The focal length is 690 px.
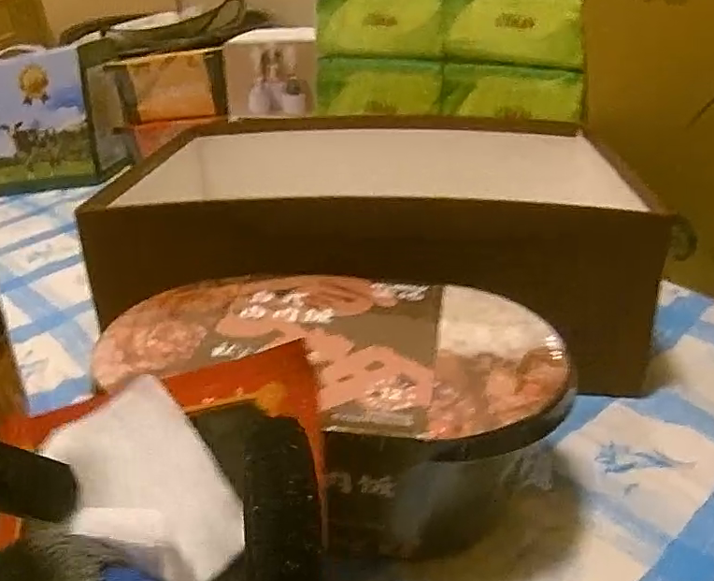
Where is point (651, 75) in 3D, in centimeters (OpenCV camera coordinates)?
(23.5, -18.2, 51.2)

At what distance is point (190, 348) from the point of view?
29.5 centimetres

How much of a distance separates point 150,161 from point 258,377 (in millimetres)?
333

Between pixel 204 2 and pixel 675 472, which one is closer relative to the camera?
pixel 675 472

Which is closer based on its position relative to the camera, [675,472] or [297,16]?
[675,472]

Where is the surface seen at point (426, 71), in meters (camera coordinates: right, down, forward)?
(0.068, -0.210, 0.645)

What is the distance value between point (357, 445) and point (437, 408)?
3.3 cm

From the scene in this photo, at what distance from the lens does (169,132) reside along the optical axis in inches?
34.21

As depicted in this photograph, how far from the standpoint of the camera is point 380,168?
61.4 centimetres

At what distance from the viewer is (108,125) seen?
89.2 centimetres

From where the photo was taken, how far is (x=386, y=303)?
1.091 ft

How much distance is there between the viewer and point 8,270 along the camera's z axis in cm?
64.5

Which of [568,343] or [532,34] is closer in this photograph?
[568,343]

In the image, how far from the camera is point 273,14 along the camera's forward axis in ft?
5.441

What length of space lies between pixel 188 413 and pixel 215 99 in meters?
0.679

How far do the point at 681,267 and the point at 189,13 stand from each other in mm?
1426

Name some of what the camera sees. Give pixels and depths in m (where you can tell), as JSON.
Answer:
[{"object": "lidded food bowl", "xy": [430, 375], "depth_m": 0.272}, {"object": "open brown box", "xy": [383, 254], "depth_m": 0.383}, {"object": "black fuzzy ring", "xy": [282, 517]}]

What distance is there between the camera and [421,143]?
600 millimetres
